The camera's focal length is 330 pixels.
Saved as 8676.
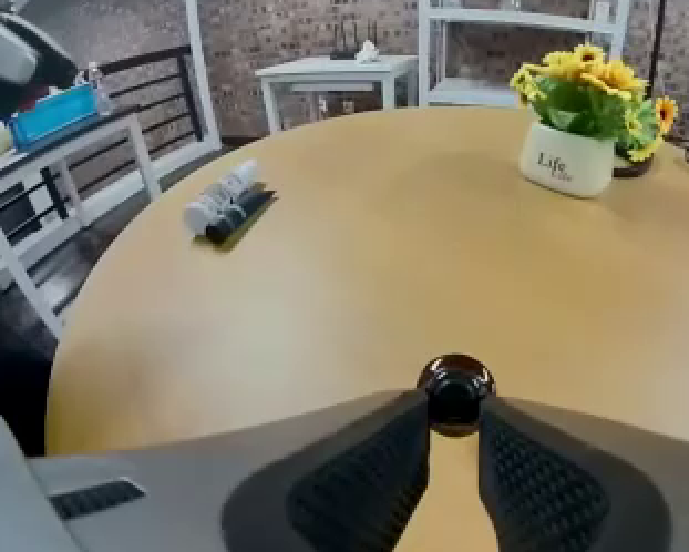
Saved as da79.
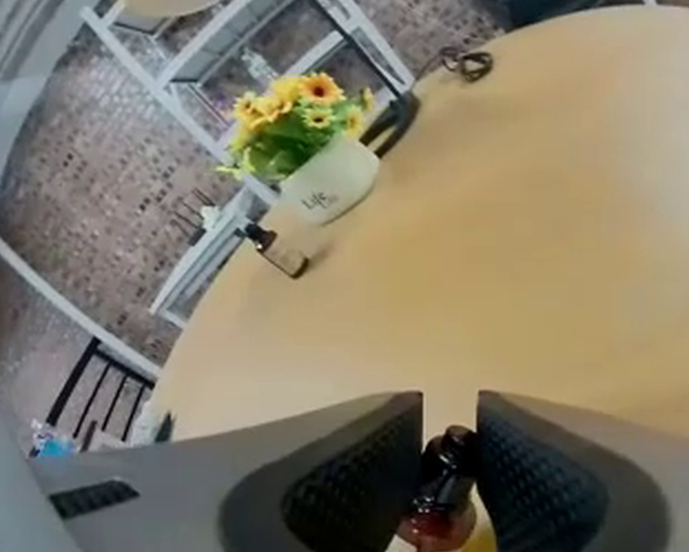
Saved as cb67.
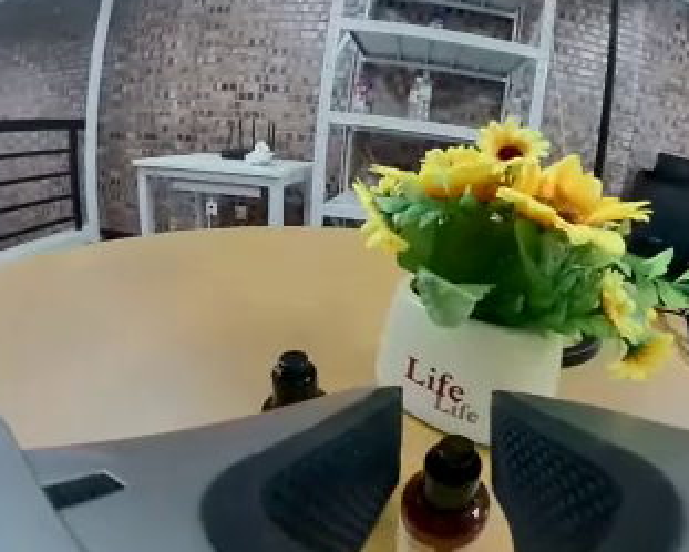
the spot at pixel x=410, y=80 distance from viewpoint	183.0 cm
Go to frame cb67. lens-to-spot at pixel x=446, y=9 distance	161.1 cm
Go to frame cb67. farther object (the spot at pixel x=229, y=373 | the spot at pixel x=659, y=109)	the spot at pixel x=659, y=109
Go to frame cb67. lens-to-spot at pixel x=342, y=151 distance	207.1 cm
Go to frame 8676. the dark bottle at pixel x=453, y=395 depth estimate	10.9 cm
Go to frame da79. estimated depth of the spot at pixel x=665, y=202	10.8 cm
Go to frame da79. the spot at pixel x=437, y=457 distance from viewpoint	10.3 cm
